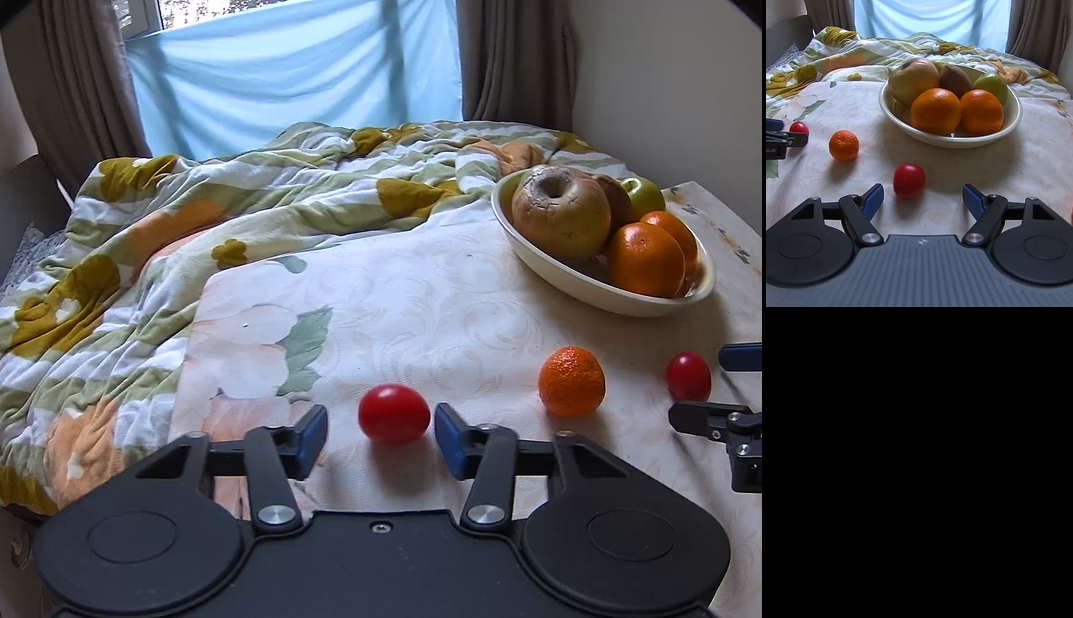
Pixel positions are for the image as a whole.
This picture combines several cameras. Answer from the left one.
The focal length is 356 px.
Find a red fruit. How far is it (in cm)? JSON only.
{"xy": [394, 413], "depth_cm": 14.5}
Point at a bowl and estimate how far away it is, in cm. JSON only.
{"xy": [594, 284], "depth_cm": 17.1}
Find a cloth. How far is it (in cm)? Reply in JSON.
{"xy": [428, 304], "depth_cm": 22.0}
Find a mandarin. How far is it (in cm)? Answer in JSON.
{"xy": [571, 381], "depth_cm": 14.2}
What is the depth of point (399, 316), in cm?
21.5
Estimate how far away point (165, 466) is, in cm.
7.8
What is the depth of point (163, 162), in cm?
68.6
